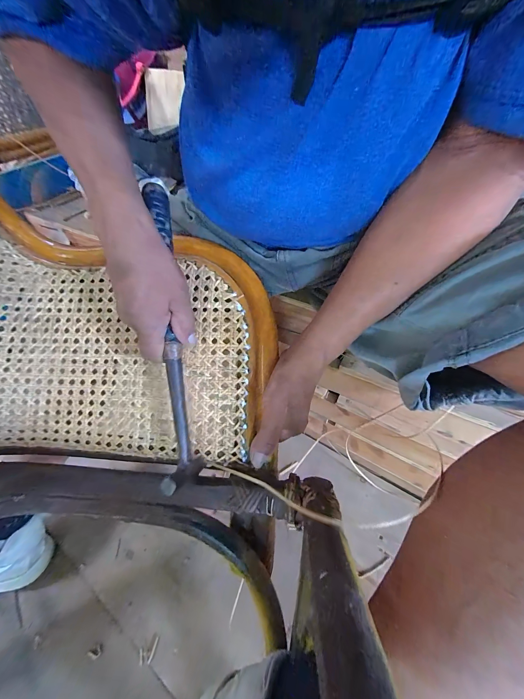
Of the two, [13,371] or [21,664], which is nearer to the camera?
[13,371]

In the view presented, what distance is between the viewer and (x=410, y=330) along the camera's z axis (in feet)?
0.75

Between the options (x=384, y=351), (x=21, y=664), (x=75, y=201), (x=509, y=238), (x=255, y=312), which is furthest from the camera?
(x=75, y=201)

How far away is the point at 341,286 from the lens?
0.844ft

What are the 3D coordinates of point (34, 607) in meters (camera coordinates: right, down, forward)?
(-0.343, 0.387, 0.400)

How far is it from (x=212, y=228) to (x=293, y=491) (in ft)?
1.01

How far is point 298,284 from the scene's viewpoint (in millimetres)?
327

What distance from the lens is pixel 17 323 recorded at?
0.33 meters

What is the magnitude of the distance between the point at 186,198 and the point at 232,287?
0.14m

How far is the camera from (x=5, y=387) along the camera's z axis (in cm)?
31.1

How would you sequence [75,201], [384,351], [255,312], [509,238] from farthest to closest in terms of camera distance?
[75,201], [255,312], [384,351], [509,238]

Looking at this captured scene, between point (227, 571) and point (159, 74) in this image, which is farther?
point (159, 74)

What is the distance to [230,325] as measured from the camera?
1.012 feet

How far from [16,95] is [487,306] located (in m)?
1.21

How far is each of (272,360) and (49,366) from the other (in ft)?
0.88

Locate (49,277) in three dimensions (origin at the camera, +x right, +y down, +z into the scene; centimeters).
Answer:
(-27.5, -9.3, 34.4)

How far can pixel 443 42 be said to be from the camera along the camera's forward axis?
0.15 m

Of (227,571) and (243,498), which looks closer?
(243,498)

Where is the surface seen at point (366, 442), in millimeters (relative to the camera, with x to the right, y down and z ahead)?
(177, 158, 452)

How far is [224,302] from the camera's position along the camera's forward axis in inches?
12.25

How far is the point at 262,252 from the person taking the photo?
0.31 m

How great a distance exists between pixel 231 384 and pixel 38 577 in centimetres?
45.8

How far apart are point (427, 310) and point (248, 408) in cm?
19.7
